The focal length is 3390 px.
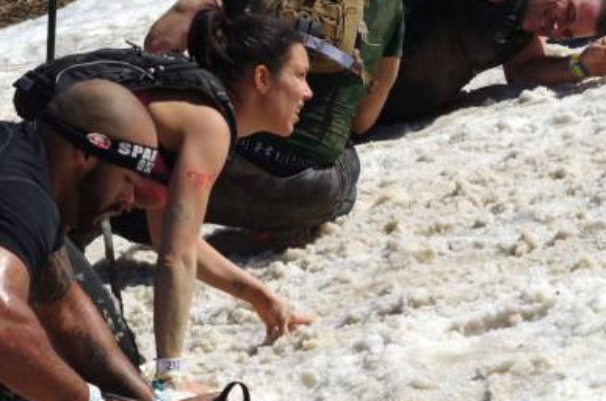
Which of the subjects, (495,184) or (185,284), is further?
(495,184)

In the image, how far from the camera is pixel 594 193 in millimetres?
11120

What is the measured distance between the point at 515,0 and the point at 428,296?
3752mm

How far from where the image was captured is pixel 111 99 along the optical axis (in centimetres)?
737

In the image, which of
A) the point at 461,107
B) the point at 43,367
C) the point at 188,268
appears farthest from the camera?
the point at 461,107

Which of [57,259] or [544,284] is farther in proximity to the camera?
[544,284]

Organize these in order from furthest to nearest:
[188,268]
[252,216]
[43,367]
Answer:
[252,216] → [188,268] → [43,367]

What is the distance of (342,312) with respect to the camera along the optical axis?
1023cm

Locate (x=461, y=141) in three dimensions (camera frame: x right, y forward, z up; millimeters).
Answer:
(607, 13018, 225)

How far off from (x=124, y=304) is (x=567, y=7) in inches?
122

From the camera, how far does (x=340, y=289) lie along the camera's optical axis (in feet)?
35.0

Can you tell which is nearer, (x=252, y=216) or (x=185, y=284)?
(x=185, y=284)

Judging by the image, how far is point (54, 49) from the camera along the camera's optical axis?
16975mm

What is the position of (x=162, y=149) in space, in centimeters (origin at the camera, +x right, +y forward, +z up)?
(-37, 897, 13)

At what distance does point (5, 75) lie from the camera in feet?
58.0

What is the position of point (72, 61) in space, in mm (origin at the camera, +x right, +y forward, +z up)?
(-656, 9669, 395)

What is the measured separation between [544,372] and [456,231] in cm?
287

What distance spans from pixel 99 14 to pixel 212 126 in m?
10.4

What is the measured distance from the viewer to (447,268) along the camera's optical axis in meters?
10.4

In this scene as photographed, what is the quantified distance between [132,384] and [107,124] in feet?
4.39

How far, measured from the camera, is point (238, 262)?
1165 cm

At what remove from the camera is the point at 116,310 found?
31.8ft

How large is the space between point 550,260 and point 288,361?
914 mm
